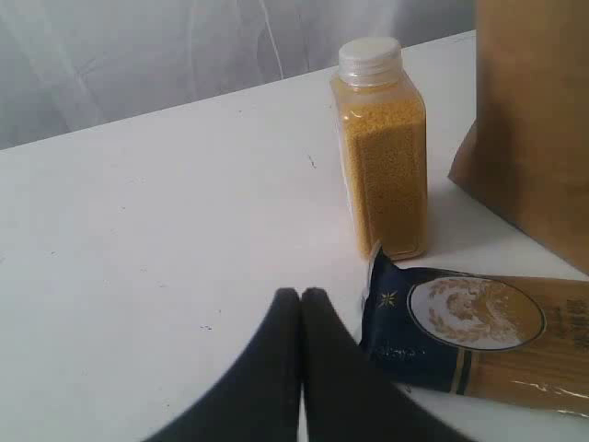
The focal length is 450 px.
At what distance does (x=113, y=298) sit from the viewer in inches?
14.77

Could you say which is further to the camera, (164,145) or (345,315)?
(164,145)

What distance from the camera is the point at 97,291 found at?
0.386m

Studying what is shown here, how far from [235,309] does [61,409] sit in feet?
0.417

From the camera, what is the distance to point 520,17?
0.262 m

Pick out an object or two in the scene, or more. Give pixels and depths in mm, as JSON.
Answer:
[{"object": "bottle", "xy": [382, 157], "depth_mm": 292}]

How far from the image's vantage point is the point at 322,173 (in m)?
0.476

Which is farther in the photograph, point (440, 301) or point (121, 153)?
point (121, 153)

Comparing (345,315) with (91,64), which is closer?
(345,315)

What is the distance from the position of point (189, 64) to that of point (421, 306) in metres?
0.622

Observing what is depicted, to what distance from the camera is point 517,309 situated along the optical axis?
0.859 ft

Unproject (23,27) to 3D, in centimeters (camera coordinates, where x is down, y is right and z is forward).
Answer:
(-26.8, -41.7, 70.8)

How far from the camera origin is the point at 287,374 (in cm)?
7.7

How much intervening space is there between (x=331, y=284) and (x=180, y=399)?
0.129 metres

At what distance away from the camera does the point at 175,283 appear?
0.377 metres

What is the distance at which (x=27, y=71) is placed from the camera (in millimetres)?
744

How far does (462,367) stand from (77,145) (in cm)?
61.9

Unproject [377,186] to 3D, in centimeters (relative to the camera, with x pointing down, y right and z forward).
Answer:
(-0.9, 5.7, 30.5)
